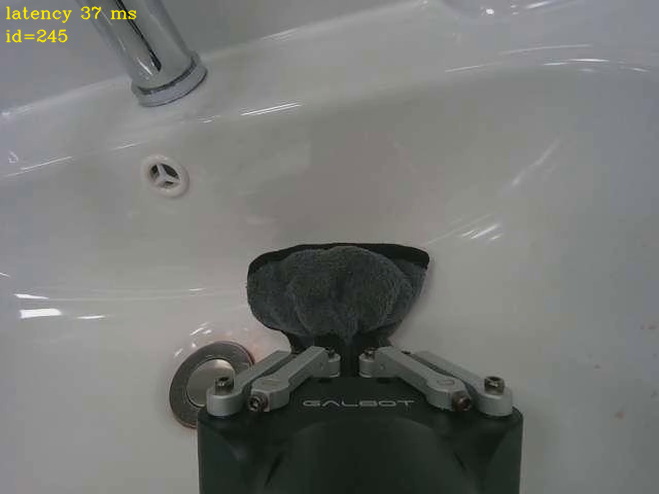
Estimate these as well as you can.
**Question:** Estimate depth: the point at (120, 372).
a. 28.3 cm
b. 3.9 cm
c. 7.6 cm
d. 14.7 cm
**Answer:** a

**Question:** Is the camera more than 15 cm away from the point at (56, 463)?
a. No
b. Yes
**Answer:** b

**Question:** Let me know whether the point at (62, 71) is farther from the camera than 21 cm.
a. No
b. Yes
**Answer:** b

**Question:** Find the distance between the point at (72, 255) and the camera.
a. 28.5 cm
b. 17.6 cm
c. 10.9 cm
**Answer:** a

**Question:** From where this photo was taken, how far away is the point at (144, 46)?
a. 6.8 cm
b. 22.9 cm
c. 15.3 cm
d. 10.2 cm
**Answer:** b

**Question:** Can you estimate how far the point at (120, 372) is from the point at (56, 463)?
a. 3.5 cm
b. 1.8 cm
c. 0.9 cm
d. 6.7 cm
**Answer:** d

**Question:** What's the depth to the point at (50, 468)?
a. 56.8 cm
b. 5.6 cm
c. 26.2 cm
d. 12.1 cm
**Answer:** c

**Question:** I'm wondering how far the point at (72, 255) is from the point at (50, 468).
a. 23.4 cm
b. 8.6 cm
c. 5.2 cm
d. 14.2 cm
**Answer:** d

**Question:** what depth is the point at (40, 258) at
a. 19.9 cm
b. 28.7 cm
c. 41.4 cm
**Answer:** b

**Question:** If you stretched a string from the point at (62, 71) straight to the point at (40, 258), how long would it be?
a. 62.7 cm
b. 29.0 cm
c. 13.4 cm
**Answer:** c

